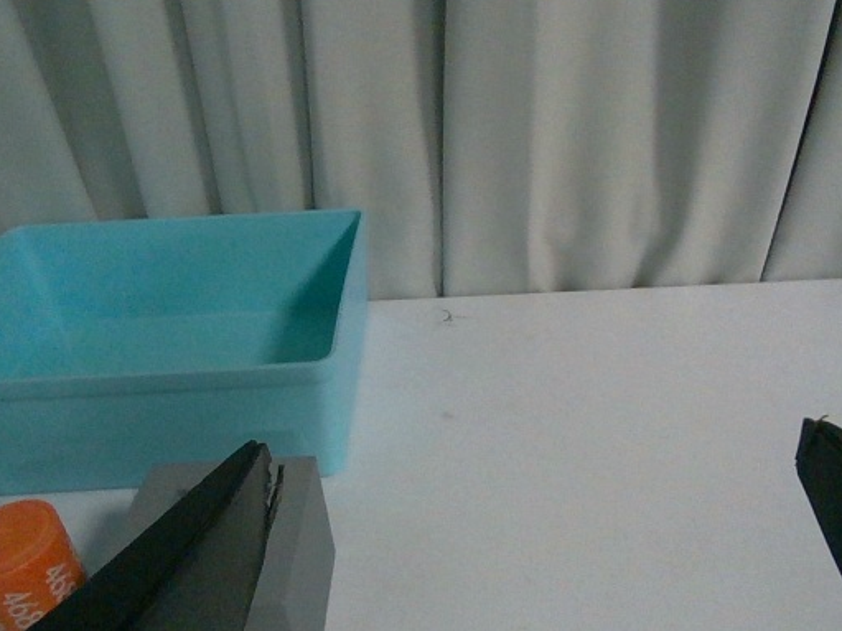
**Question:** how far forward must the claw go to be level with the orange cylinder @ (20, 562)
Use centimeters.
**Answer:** 12.5 cm

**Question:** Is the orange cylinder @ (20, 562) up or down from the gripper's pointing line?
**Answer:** down

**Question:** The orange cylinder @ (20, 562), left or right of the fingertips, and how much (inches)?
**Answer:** 8.3 in to the left

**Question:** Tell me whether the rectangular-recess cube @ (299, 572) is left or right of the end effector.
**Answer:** left

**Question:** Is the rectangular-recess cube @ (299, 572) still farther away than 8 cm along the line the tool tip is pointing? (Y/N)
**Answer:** Y

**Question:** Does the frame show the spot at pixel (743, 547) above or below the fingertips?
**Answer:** below

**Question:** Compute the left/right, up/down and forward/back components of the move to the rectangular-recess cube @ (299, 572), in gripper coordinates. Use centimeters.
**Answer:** 8.1 cm to the left, 19.1 cm down, 12.2 cm forward

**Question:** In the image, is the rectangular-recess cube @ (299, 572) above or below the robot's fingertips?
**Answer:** below

